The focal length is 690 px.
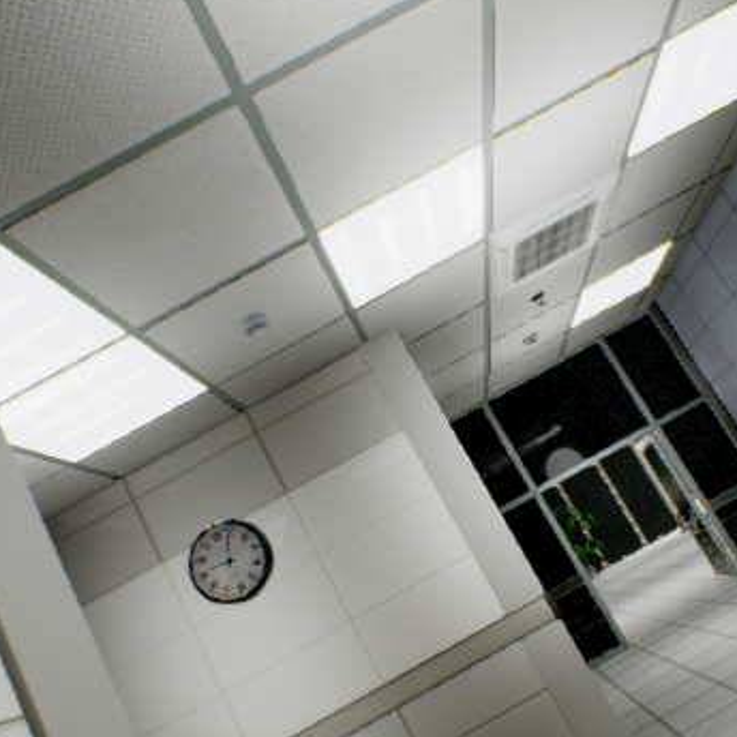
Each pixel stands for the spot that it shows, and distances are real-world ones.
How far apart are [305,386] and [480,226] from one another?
169 centimetres

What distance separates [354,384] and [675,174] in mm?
2813

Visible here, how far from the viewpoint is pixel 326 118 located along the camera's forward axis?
2.93 m

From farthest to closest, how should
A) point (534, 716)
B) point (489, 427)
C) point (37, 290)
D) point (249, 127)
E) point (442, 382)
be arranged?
point (489, 427), point (442, 382), point (534, 716), point (37, 290), point (249, 127)

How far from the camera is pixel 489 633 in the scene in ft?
14.0

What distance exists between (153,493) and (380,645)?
6.41 ft

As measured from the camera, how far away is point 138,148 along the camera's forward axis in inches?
104

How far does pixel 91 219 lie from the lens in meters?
2.81

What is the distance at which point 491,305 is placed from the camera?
5580 mm

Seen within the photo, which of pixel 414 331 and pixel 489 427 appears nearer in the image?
pixel 414 331

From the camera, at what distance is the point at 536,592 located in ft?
14.1

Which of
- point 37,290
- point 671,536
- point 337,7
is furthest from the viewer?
point 671,536

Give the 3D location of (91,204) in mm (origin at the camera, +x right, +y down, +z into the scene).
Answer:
(-997, -572, 2749)

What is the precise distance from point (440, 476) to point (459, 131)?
2240mm

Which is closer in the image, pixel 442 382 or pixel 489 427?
pixel 442 382

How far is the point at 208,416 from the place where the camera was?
484 centimetres

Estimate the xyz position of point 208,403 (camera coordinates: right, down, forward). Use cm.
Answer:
(-103, 27, 467)

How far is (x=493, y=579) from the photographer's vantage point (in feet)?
14.4

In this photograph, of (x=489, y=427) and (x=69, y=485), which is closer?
(x=69, y=485)

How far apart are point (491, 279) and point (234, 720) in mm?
3543

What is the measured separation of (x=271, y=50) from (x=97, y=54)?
562mm

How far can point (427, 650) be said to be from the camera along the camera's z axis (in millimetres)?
4340

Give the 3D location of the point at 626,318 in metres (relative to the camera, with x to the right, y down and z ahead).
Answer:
(3.11, -0.57, 8.08)
